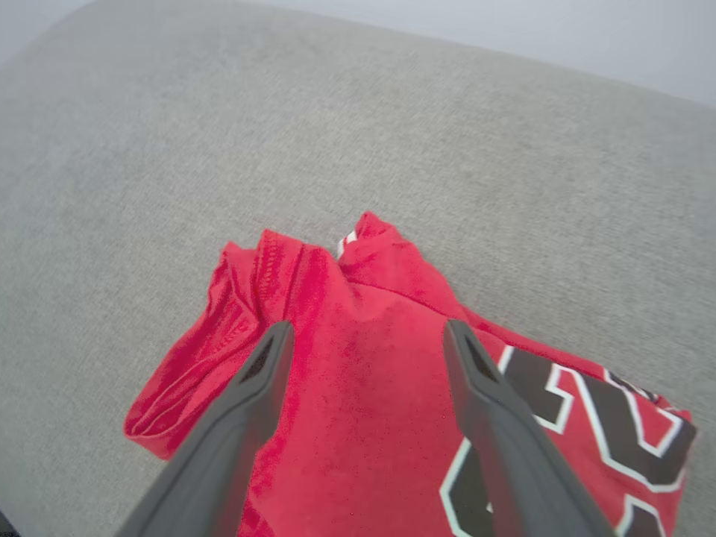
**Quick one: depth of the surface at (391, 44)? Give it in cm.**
Around 33.9cm.

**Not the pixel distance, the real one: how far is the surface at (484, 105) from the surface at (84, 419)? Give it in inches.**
13.8in or so.

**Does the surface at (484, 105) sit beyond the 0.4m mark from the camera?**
no

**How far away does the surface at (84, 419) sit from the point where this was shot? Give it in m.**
Roughly 0.220m.

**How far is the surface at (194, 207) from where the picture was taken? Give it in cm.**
Around 26.3cm.

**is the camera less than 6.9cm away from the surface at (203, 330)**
no

